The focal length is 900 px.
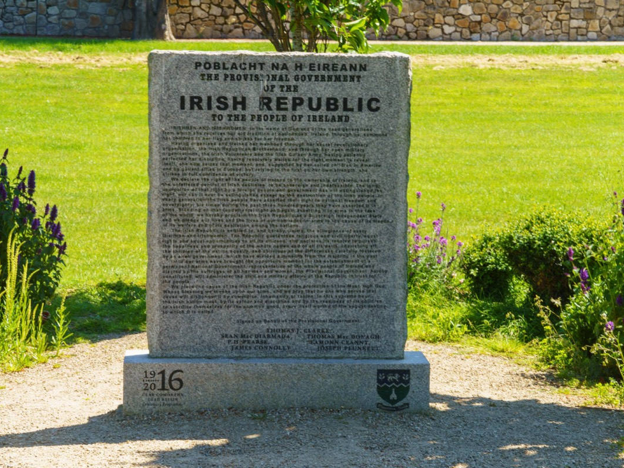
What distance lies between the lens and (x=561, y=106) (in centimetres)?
1855

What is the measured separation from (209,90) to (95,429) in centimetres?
199

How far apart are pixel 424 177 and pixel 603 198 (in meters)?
2.60

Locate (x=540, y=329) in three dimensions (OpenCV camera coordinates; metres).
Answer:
(1.81, 0.76, 7.15)

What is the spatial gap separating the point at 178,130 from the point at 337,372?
1.66 m

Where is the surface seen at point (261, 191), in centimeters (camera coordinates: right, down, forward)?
(-29, -24, 519)

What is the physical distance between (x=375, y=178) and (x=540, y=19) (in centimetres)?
2255

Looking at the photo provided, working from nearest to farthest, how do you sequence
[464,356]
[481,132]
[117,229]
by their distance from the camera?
[464,356] → [117,229] → [481,132]

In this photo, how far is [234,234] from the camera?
17.1 ft

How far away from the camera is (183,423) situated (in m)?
5.06

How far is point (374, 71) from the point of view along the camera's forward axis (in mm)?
5157

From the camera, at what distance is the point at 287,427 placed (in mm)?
4966

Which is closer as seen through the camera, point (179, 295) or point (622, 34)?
point (179, 295)

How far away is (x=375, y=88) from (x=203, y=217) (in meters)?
1.23

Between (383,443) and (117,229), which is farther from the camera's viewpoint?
(117,229)

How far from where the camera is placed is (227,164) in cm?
516

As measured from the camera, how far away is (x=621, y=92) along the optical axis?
19.9 m

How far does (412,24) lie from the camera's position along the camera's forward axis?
1007 inches

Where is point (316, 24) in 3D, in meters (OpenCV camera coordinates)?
(0.04, -1.57, 6.79)

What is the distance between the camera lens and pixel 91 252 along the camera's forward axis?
9.46 metres

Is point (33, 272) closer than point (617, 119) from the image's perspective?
Yes

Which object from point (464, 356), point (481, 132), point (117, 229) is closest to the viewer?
point (464, 356)

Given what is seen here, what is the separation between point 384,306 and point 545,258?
232cm
